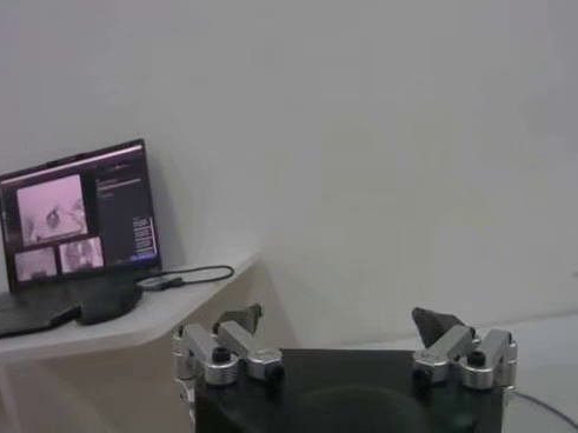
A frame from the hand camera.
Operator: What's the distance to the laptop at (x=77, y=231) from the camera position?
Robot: 82.4 cm.
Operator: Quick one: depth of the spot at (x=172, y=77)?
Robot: 77.2 cm.
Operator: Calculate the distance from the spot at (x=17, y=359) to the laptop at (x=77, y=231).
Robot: 38.7 cm.
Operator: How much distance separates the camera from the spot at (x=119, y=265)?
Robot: 78.8 cm.
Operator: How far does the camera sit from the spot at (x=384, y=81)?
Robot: 66.3 cm.
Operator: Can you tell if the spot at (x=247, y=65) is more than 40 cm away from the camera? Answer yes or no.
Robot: Yes.
